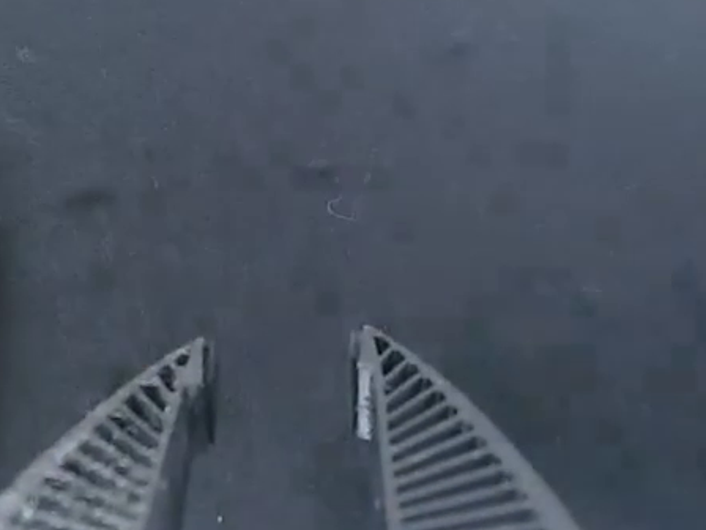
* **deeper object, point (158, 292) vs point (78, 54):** Point (78, 54).
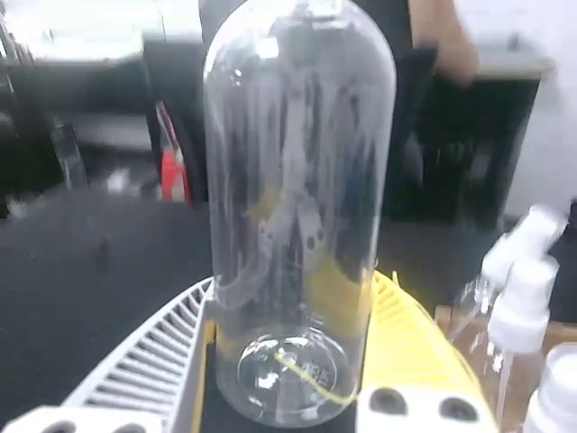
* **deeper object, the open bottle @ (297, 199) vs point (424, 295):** Point (424, 295).
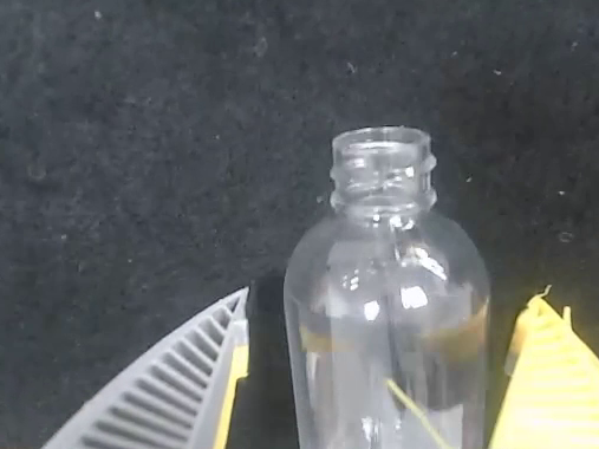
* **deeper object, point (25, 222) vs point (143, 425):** Point (25, 222).
